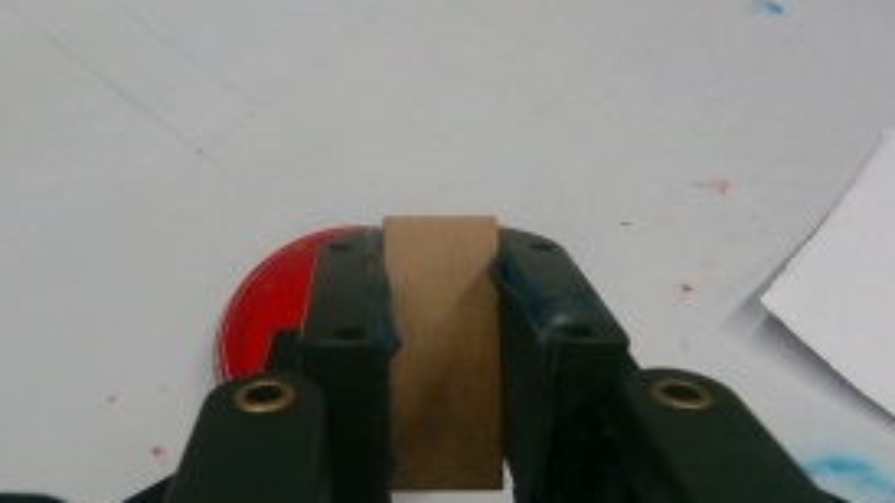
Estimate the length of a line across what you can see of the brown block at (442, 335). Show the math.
Physical size ≈ 4.0 cm
Edges: (440, 216), (446, 487)
Size in the image = √((446 − 440)² + (487 − 216)²) = 271 px
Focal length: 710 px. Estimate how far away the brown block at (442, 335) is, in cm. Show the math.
Depth = focal length × physical size / size in the image = 710 × 4.0 / 271 = 10.5 cm
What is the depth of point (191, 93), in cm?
27.3
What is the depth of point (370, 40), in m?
0.281
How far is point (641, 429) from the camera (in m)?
0.074
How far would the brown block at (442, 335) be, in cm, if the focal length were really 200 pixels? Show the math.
Depth = focal length × physical size / size in the image = 200 × 4.0 / 271 = 3.0 cm
